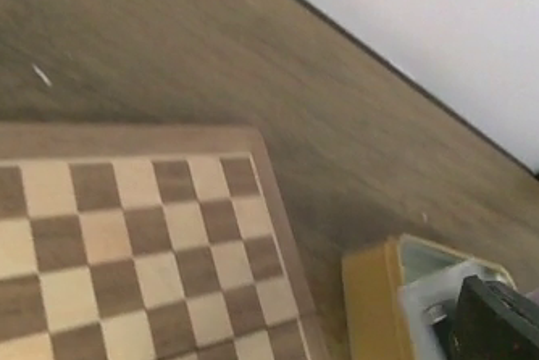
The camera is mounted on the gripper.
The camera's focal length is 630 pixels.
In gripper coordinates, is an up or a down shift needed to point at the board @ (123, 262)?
Move the gripper down.
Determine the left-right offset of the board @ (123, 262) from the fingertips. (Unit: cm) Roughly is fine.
About 5 cm to the left, I think.
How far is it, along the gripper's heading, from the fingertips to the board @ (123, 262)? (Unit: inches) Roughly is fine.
Approximately 9 in.
